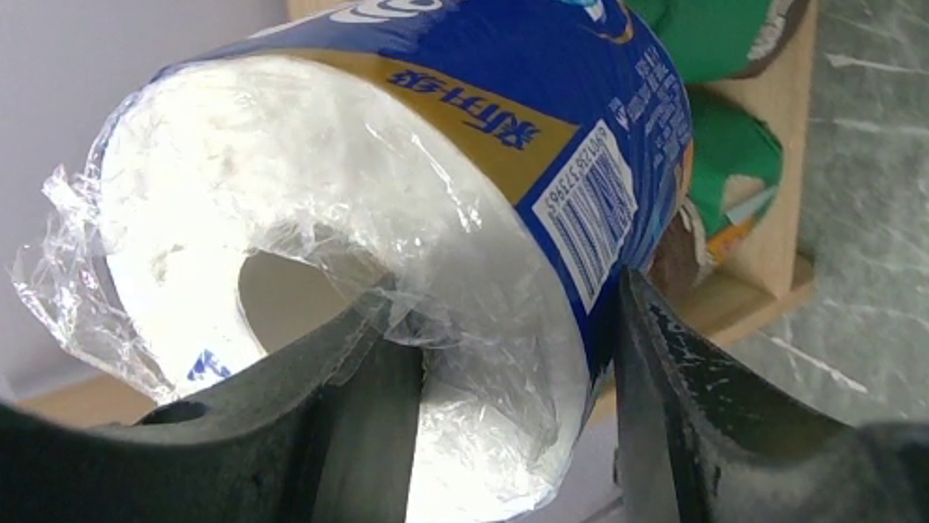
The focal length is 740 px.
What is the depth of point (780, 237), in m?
0.459
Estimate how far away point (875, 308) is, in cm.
49.2
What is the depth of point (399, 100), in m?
0.110
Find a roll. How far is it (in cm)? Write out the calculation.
Location: (471, 132)
Edges: (155, 79), (610, 308)
Apparent span = sqrt((610 - 155)^2 + (308 - 79)^2) = 509 px
Physical span: about 8.4 cm
Depth = focal length * physical span / apparent span = 740 * 8.4 / 509 = 12.2 cm
